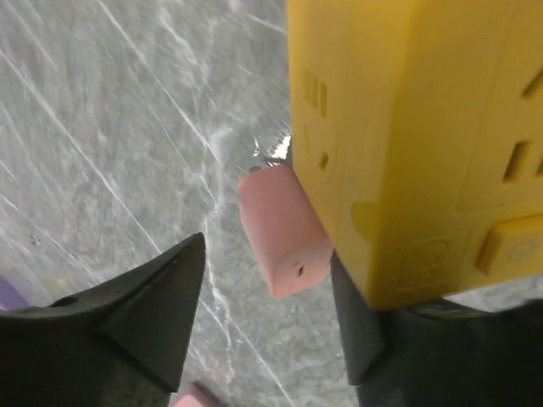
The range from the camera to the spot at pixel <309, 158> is 95 mm.
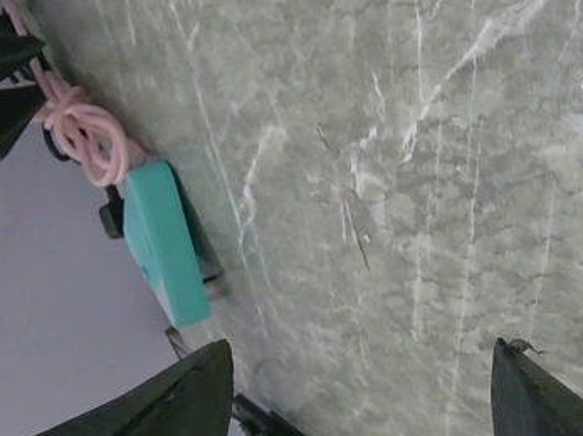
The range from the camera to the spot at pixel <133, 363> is 873 mm.
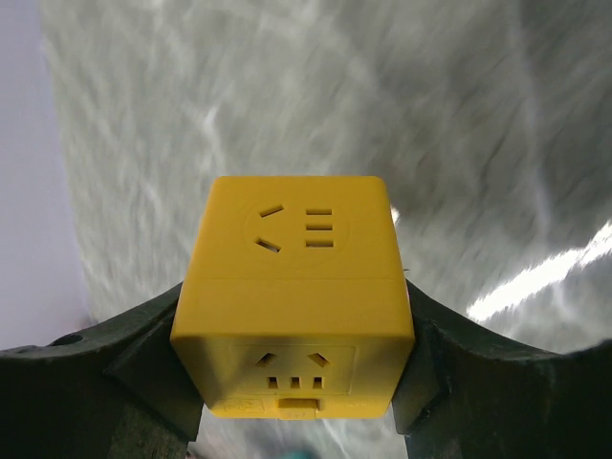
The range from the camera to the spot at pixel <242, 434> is 476 mm.
